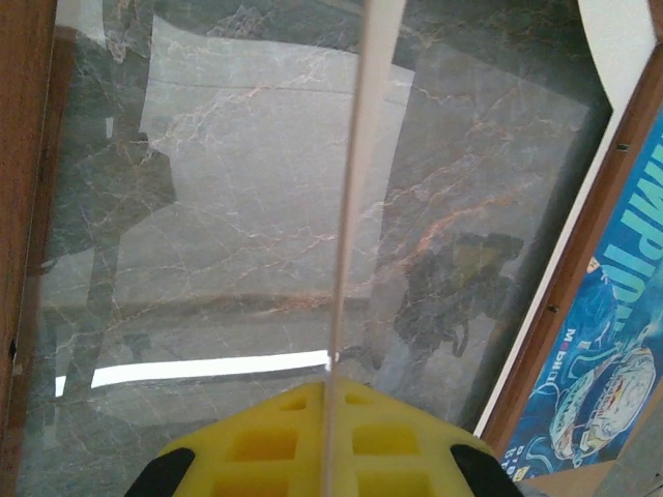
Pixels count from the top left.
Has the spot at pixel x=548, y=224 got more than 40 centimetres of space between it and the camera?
No
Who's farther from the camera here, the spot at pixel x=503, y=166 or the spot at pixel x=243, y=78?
The spot at pixel x=503, y=166
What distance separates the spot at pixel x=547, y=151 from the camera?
24.5 centimetres
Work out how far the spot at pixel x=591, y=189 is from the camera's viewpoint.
27.3 centimetres
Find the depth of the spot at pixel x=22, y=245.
12.5 centimetres
